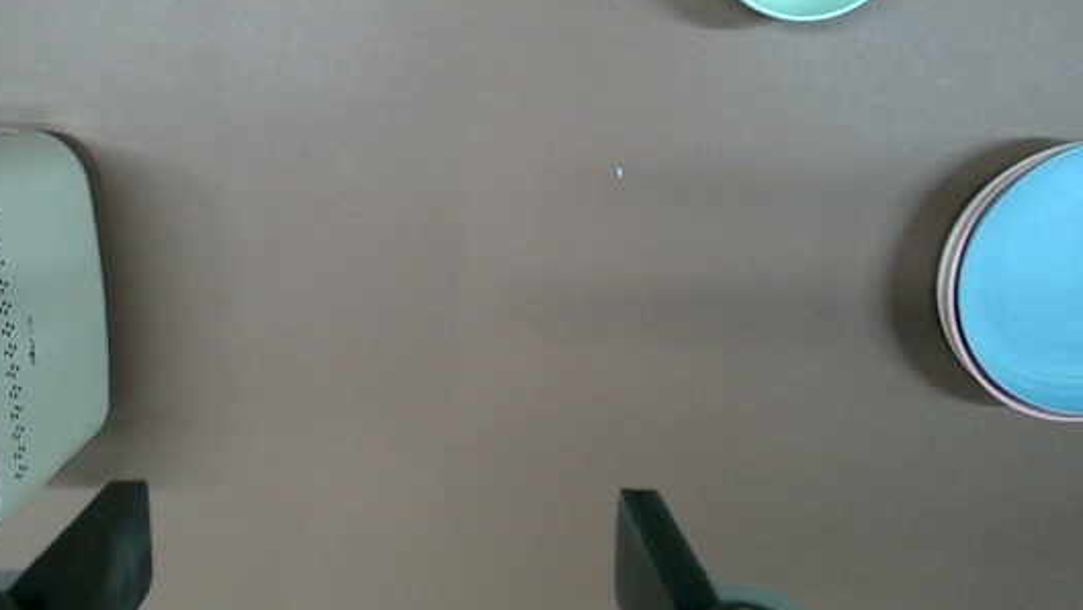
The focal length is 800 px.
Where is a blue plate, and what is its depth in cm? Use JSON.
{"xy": [1016, 295], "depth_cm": 56.0}
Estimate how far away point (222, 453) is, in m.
0.634
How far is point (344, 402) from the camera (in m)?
0.621
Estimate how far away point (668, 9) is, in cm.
55.7
